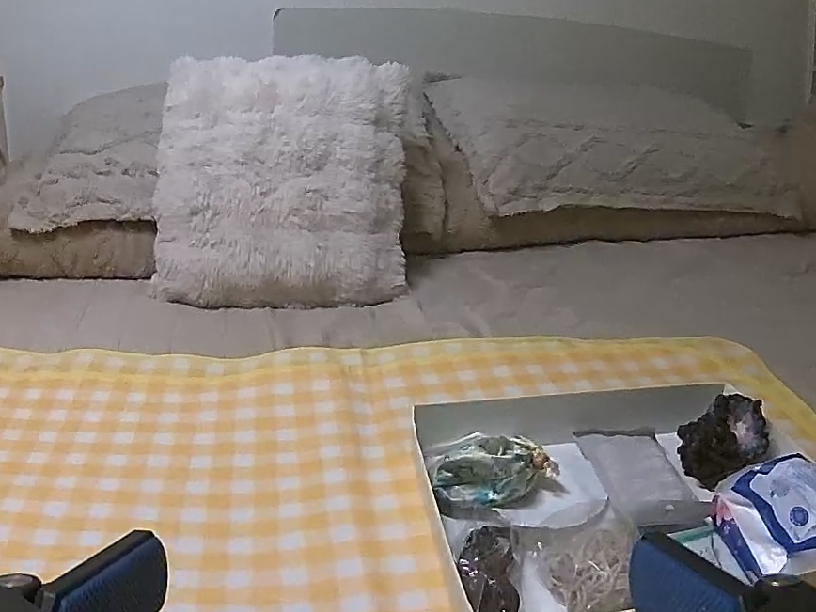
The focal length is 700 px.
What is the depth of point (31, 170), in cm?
98.8
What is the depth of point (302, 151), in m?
0.908
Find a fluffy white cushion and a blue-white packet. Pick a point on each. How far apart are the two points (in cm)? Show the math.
Fluffy white cushion: pixel (282, 156), depth ~ 90.5 cm
Blue-white packet: pixel (783, 517), depth ~ 45.1 cm
Offset across the image ~ 59.1 cm
Depth offset = 90.5 - 45.1 = 45.4 cm
Distance = sqrt(offset across the image**2 + depth offset**2) = sqrt(59.1**2 + 45.4**2) = 74.5 cm
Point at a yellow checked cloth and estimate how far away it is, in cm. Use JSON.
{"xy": [276, 478], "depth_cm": 58.9}
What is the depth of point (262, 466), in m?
0.604
